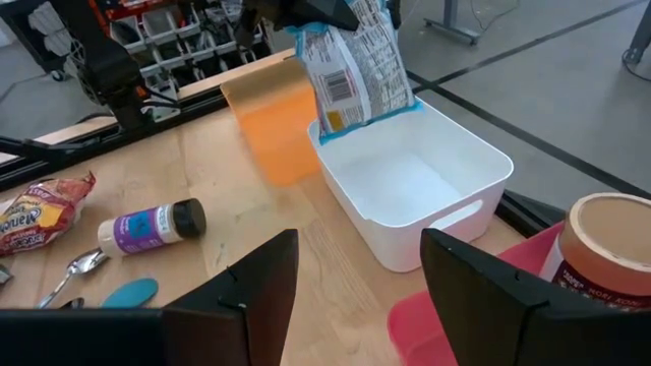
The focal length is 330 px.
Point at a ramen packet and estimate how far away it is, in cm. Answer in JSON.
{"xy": [355, 66], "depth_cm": 31.2}
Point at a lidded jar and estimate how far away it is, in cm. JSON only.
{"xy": [610, 244], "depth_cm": 18.5}
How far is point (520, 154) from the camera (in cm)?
164.8
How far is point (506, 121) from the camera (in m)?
1.861
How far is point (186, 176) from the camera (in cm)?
50.1
